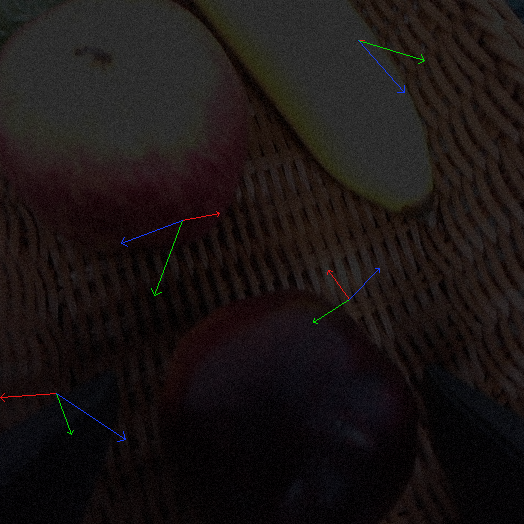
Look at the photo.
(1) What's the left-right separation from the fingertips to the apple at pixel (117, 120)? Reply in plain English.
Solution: The side-to-side move that centers the gripper on the apple at pixel (117, 120) is 3.9 cm left.
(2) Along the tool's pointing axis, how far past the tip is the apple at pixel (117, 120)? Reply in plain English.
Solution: For the fingertips to be even with the apple at pixel (117, 120), the arm must advance 2.0 cm.
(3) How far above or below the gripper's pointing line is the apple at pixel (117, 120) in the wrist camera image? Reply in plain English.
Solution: The gripper's vertical error to the apple at pixel (117, 120), expressed in its own frame, is 6.1 cm up.
